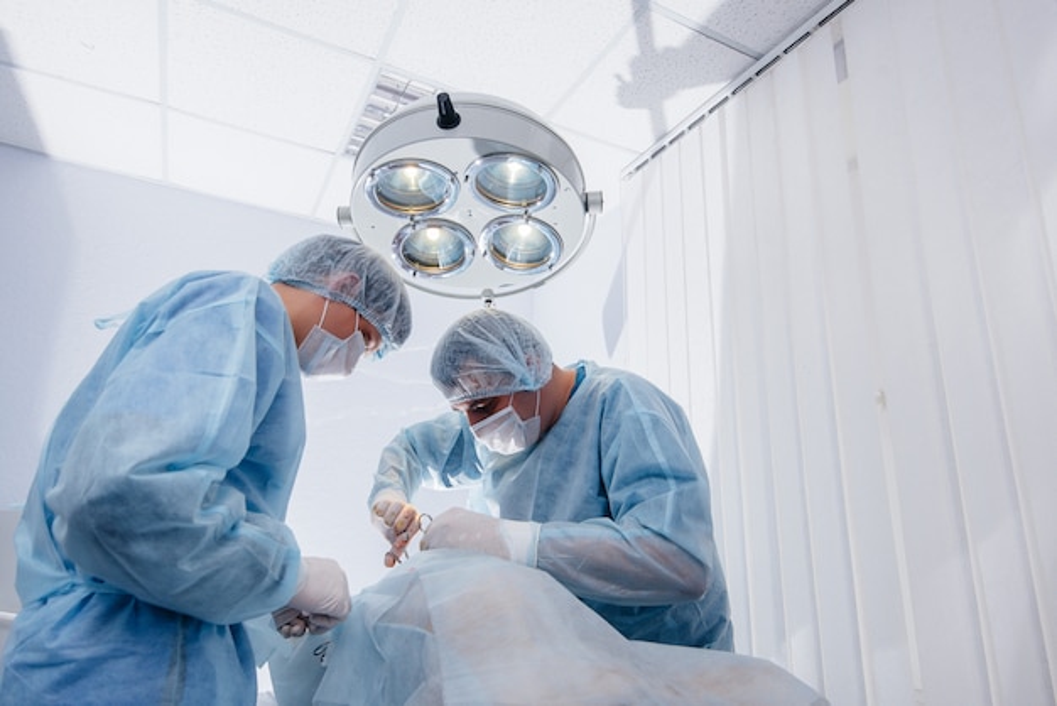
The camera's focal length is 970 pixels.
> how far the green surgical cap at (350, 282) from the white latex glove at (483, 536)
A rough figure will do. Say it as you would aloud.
Fifty-one centimetres.
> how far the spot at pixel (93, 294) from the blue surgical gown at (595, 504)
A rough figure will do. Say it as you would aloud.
One hundred eighty-one centimetres.
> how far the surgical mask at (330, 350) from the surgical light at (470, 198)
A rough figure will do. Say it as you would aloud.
Thirty-eight centimetres.
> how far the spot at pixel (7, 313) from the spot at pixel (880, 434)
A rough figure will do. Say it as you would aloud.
Two hundred thirty-nine centimetres.
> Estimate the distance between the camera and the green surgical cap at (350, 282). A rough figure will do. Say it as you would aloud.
One hundred seventy-three centimetres.
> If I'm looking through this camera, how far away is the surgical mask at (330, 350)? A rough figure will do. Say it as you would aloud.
One hundred seventy-one centimetres.
